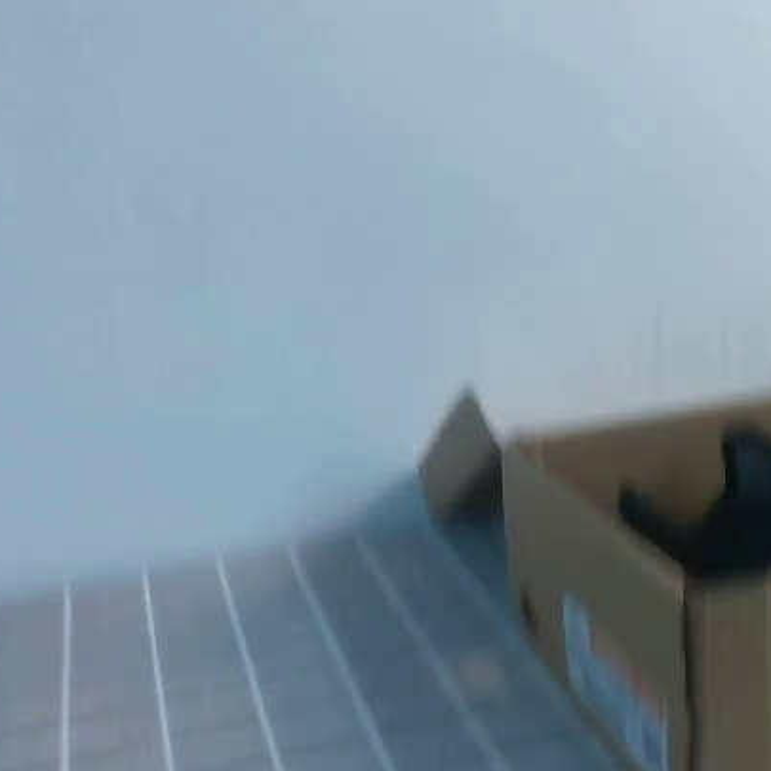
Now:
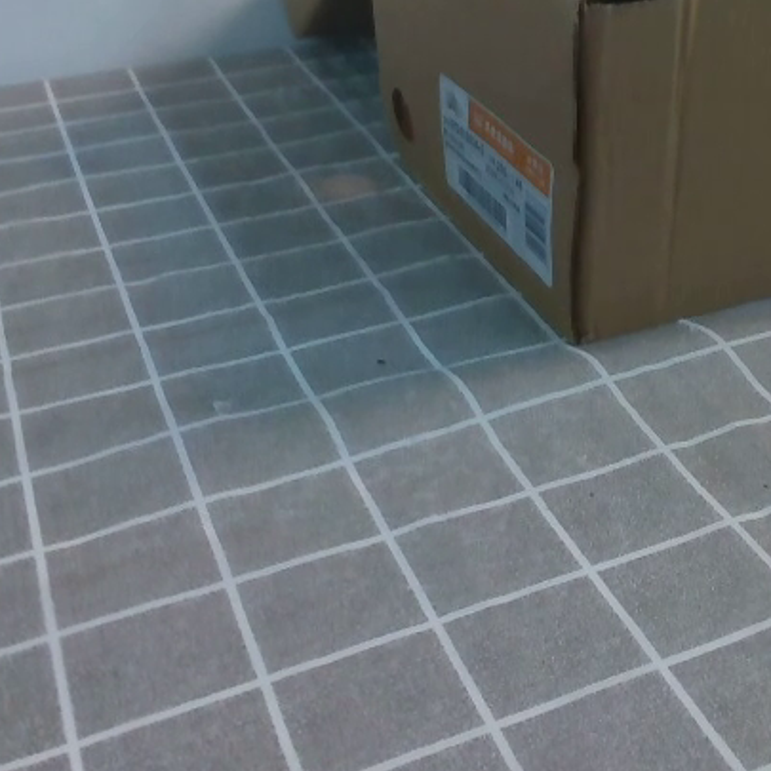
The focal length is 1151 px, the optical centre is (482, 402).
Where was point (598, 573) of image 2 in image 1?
out of view
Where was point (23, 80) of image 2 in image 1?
[199, 557]
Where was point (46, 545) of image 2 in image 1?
out of view
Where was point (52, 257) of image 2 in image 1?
[225, 752]
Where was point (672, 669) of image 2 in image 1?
out of view
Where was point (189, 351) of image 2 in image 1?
out of view
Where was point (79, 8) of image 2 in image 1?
[253, 501]
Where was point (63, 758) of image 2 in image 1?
out of view
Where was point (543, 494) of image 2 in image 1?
out of view
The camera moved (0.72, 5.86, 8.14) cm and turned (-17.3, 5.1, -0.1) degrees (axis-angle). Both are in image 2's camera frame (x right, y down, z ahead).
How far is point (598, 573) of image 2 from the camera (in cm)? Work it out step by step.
Match in image 1: out of view, so can't triangulate
Depth ≈ 33.3 cm
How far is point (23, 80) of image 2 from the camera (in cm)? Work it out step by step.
Match in image 1: (199, 557)
Lens distortion: small
Corrected for the turn = (199, 557) rotated by (17.3, -5.1, 0.1) degrees = (85, 205)
Disparity in y = 205 - 80 = 125 px
Pixels from centre = 205 - 402 = -197 px
Depth = (focal length * move down - pixels from centre * move ahead) / disparity = (1151 * 5.86 - (-197) * 8.14) / 125 = (6744.86 - (-1603.58)) / 125 = 8348.44 / 125 = 66.8 cm
